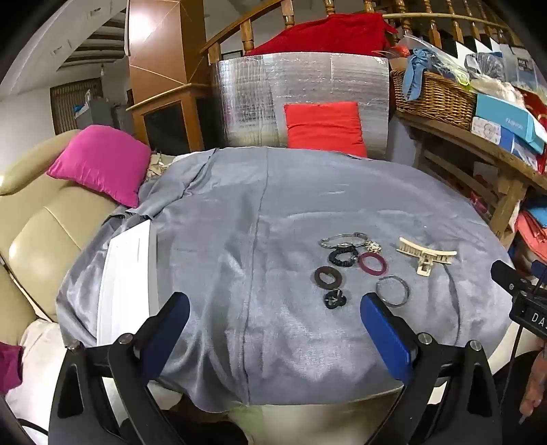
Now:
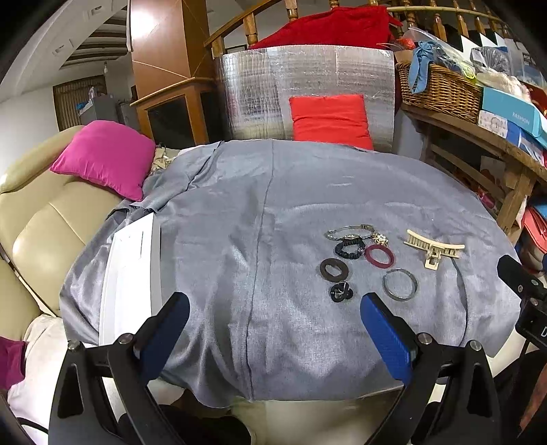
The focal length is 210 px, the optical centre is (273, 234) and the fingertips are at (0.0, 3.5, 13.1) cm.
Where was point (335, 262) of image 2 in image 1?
[328, 270]
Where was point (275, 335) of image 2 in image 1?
[271, 342]
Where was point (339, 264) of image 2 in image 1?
[332, 272]
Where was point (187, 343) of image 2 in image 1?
[185, 349]
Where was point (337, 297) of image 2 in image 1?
[331, 304]
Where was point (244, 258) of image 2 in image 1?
[240, 266]
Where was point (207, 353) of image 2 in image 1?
[205, 359]
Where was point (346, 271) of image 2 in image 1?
[339, 279]
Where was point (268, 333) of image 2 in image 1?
[264, 340]
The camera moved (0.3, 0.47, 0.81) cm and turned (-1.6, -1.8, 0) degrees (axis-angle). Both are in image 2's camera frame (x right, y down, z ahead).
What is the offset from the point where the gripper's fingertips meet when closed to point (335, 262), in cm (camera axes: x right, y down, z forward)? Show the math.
Same point in image 1: (328, 270)
Lens distortion: small
Without the rotation = (328, 270) rotated by (1.6, 1.8, 0) degrees = (335, 264)
Parallax in y = 264 - 262 = 2 px, too small to triangulate
Estimated depth ≈ 34.0 cm
Right of the camera ≈ 10.4 cm
Down from the camera ≈ 4.7 cm
From the fingertips = (right, down, depth) - fingertips = (10.4, 4.7, 34.0) - (0.0, 3.5, 13.1) = (10.4, 1.2, 20.9) cm
Between the fingers? no
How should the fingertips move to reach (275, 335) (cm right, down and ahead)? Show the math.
Same point in image 1: (271, 342)
Lens distortion: small
Without the rotation = (271, 342) rotated by (1.6, 1.8, 0) degrees = (278, 335)
Parallax in x = 278 - 275 = 3 px, too small to triangulate
Estimated depth ≈ 27.2 cm
Right of the camera ≈ 0.4 cm
Down from the camera ≈ 14.2 cm
From the fingertips = (right, down, depth) - fingertips = (0.4, 14.2, 27.2) - (0.0, 3.5, 13.1) = (0.4, 10.7, 14.1) cm
Between the fingers? no
